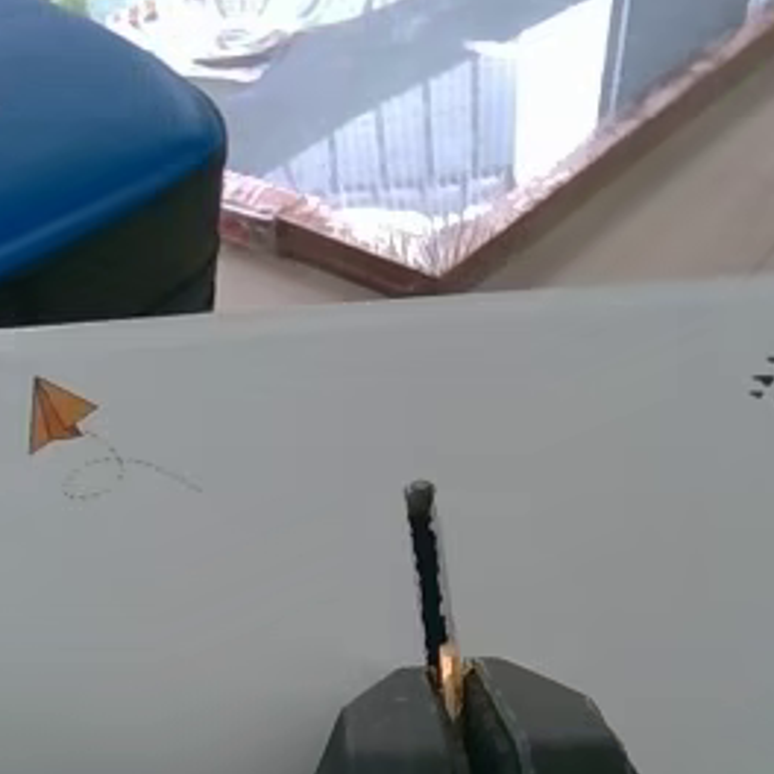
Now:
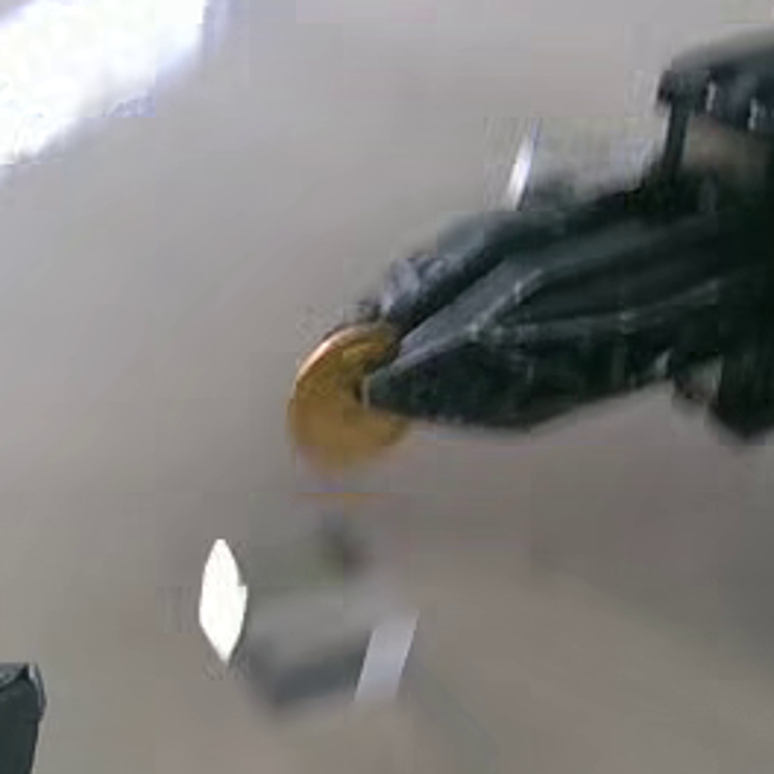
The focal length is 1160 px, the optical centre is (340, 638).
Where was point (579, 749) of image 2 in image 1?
out of view
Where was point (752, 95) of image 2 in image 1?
out of view
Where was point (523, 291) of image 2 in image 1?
out of view
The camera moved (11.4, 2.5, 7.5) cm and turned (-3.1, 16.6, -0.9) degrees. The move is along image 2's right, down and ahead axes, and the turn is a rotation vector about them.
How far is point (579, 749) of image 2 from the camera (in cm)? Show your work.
In image 1: out of view, so can't triangulate
Depth: about 21.8 cm
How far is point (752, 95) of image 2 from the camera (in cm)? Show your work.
In image 1: out of view, so can't triangulate
Depth: about 18.6 cm
